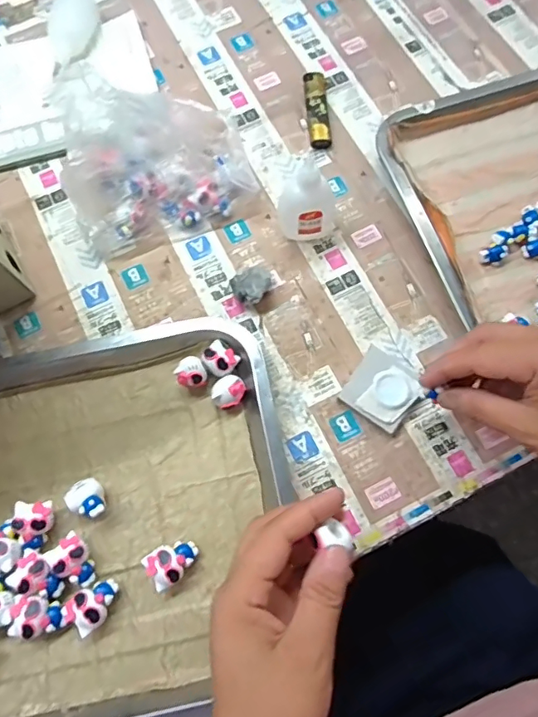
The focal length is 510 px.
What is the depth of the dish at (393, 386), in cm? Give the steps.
Edges: (381, 371), (401, 408)
Physical size ≈ 3.1 cm
Apparent size = √((401 - 381)² + (408 - 371)²) = 42 px
Depth = focal length · physical size / apparent size = 510 · 3.1 / 42 = 37.6 cm
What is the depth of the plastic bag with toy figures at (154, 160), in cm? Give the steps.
Edges: (63, 71), (132, 248)
Physical size ≈ 15.4 cm
Apparent size = √((132 - 63)² + (248 - 71)²) = 190 px
Depth = focal length · physical size / apparent size = 510 · 15.4 / 190 = 41.3 cm
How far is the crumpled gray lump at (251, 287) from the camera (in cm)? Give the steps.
Edges: (266, 268), (237, 298)
Physical size ≈ 3.5 cm
Apparent size = √((266 - 237)² + (298 - 268)²) = 42 px
Depth = focal length · physical size / apparent size = 510 · 3.5 / 42 = 42.5 cm
